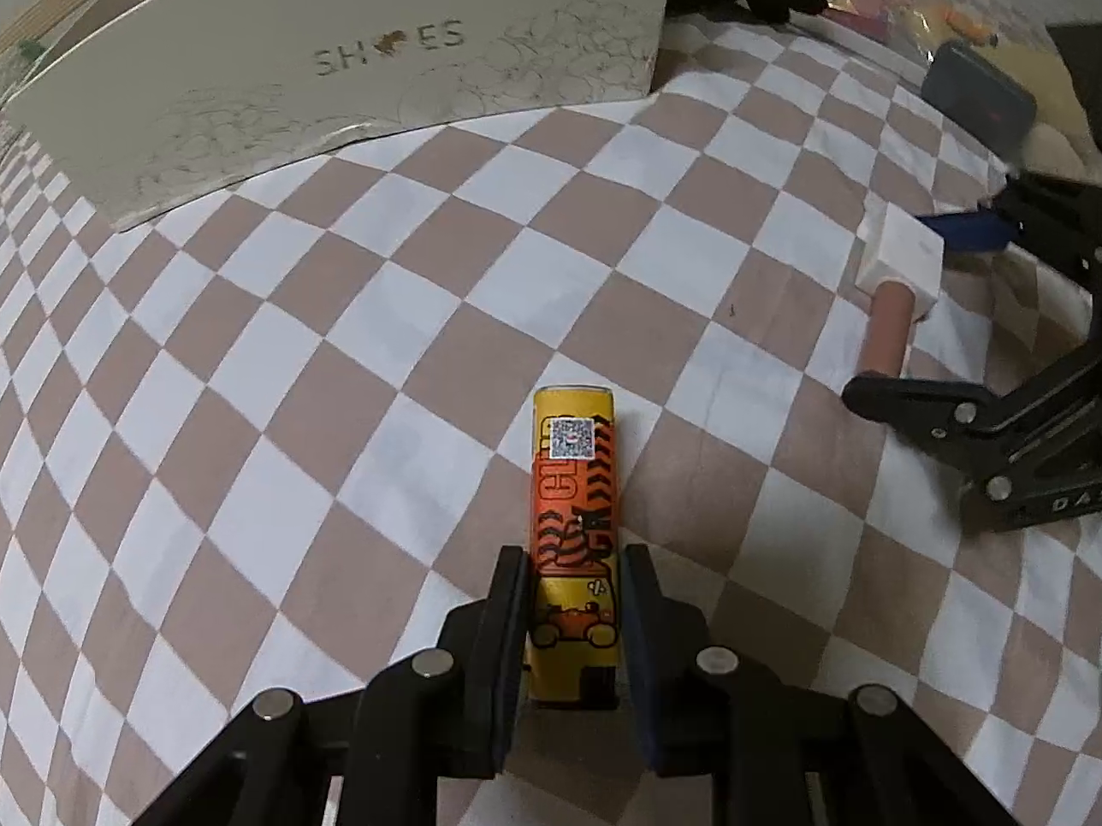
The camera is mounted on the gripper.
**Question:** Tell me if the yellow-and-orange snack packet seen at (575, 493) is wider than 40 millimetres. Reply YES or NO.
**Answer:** NO

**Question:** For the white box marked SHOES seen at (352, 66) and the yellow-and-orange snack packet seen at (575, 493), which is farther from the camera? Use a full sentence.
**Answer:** Out of the white box marked SHOES seen at (352, 66) and the yellow-and-orange snack packet seen at (575, 493), the one further from the camera is the white box marked SHOES.

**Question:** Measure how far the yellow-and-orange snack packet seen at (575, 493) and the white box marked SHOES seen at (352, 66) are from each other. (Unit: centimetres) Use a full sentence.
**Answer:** Measured point to point, the yellow-and-orange snack packet seen at (575, 493) and the white box marked SHOES seen at (352, 66) are 20.1 centimetres apart.

